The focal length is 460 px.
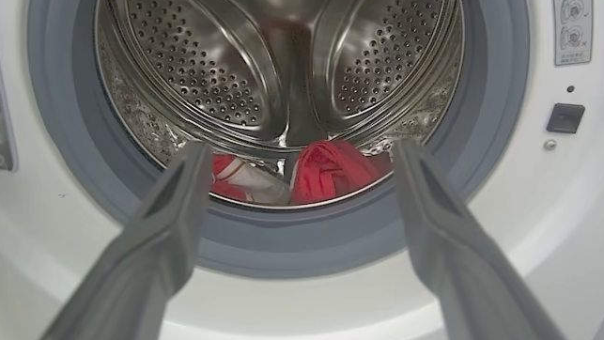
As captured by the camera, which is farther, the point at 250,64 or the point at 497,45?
the point at 250,64

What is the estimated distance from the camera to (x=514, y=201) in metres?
0.372

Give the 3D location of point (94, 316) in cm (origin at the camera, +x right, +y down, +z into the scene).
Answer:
(-3.1, 2.2, 7.1)

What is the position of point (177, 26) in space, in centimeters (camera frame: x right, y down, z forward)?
(-19.1, -21.8, 68.9)

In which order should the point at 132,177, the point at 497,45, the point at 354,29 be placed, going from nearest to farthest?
the point at 497,45
the point at 132,177
the point at 354,29

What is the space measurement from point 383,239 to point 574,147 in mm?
163

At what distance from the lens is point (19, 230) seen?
0.377 metres

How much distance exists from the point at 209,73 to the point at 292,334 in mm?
440

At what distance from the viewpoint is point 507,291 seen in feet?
0.222

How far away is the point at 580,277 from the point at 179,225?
0.404 m

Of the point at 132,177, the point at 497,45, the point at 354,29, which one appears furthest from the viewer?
the point at 354,29

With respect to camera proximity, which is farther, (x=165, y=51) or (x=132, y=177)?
(x=165, y=51)

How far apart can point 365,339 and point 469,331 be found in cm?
39.1

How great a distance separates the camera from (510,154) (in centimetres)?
35.0

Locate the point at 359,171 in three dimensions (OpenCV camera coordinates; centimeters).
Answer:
(6.3, 0.2, 52.1)

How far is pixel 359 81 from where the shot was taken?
73.8 cm

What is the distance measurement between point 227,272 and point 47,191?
159 mm

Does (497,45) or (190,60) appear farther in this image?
(190,60)

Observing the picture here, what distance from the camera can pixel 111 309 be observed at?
0.240ft

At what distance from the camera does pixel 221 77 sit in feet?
2.396

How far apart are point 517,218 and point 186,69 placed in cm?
53.8

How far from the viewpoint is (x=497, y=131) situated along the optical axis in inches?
13.19

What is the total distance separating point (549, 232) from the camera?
37.2 centimetres
